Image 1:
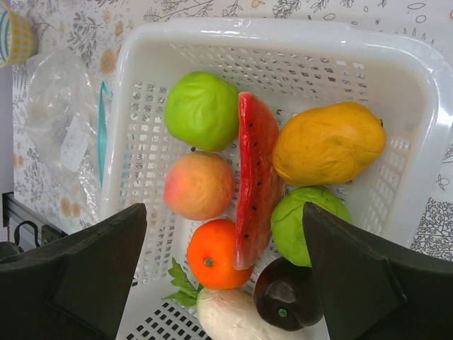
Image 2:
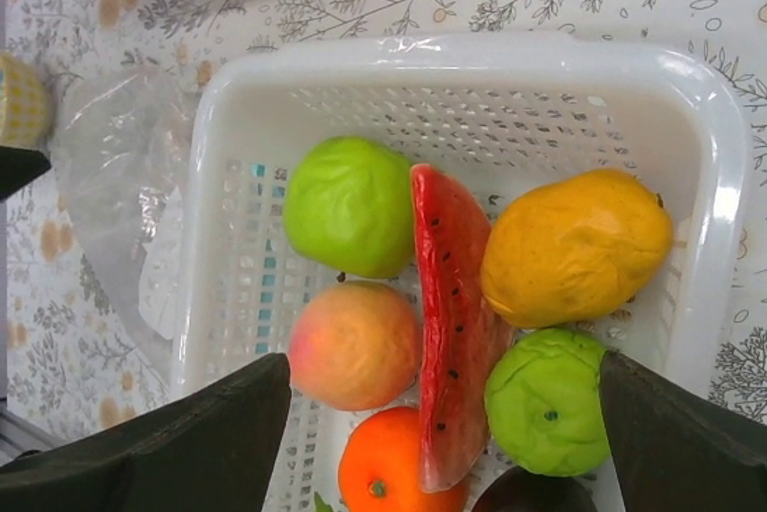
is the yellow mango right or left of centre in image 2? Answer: right
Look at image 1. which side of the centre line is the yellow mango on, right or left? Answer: right
